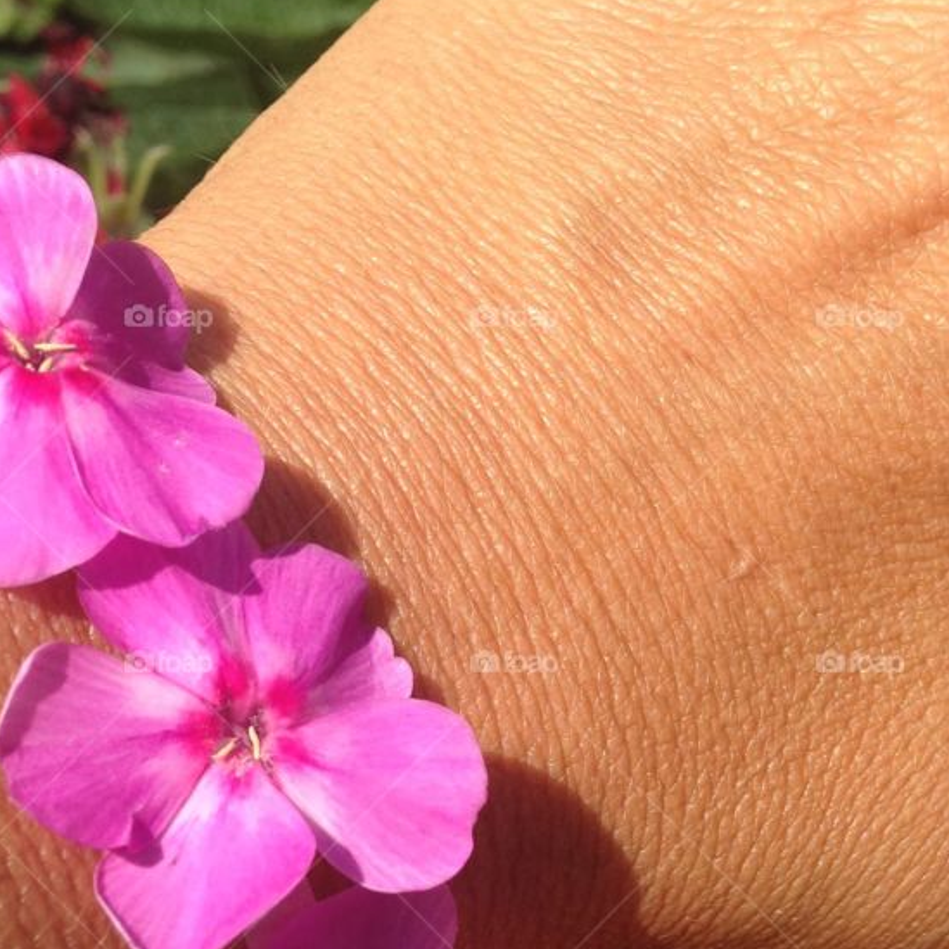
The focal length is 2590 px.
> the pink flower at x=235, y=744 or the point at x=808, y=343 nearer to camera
pink flower at x=235, y=744
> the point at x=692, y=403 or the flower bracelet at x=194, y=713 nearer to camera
flower bracelet at x=194, y=713
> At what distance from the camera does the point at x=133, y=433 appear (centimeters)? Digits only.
17.2
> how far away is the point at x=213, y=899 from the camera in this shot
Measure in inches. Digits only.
6.5
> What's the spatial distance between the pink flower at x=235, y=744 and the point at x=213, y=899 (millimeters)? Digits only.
11
